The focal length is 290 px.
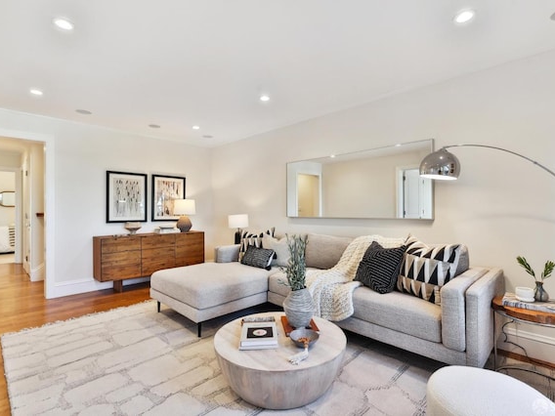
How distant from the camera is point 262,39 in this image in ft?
7.01

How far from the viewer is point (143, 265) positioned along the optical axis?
4425 mm

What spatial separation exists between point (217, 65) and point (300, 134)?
1813mm

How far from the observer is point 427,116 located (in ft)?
9.47

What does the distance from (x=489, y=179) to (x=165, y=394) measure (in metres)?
3.01

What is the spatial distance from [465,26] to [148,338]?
139 inches

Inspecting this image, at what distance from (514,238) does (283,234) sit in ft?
8.84

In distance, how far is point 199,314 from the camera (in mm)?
2695

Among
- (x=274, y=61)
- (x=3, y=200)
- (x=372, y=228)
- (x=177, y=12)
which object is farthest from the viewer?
(x=3, y=200)

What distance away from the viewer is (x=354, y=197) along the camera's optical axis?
3.49 m

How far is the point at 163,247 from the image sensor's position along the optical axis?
4.63m

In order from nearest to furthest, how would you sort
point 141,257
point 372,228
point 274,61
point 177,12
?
point 177,12
point 274,61
point 372,228
point 141,257

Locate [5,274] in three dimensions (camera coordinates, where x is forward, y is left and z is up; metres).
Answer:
(5.32, 4.82, -1.19)

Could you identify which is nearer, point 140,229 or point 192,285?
point 192,285

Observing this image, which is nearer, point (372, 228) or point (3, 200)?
point (372, 228)

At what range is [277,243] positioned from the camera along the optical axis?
12.1 ft

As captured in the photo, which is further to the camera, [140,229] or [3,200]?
[3,200]

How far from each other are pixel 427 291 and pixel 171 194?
438 centimetres

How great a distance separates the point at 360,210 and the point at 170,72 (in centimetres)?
243

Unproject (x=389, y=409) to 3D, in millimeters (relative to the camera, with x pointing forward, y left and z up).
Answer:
(1715, -665, -1197)

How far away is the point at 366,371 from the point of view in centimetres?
212

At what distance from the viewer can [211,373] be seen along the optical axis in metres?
2.11

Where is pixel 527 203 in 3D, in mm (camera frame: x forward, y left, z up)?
(2317, -2030, 36)
